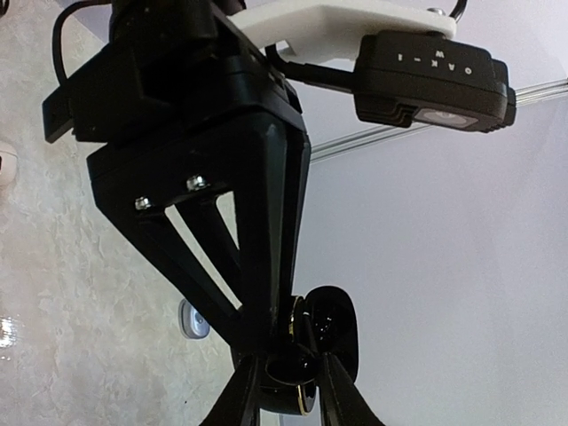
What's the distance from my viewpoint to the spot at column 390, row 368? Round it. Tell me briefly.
In camera coordinates, the spot at column 390, row 368 has a depth of 55 centimetres.
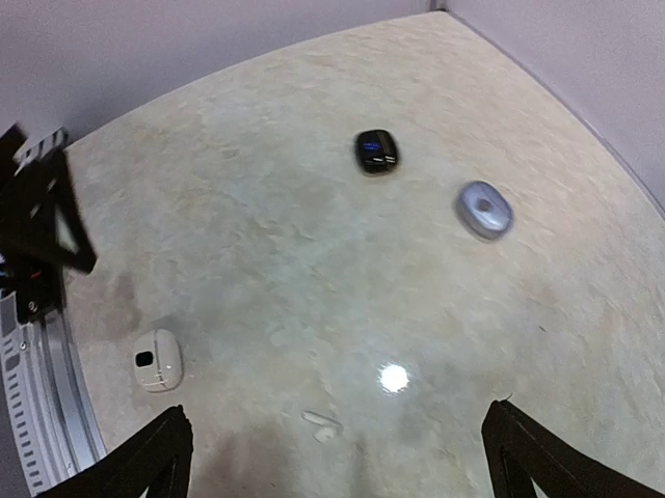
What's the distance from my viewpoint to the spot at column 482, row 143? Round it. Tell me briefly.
In camera coordinates, the spot at column 482, row 143 has a depth of 39 centimetres.
